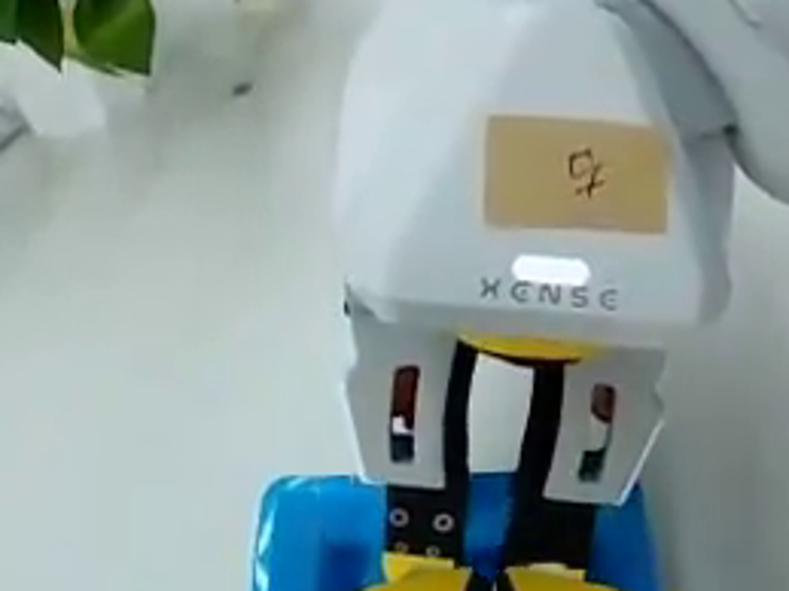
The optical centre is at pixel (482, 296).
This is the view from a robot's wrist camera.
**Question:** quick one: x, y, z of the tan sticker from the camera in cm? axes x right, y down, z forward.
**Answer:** (1.0, -1.5, 8.7)

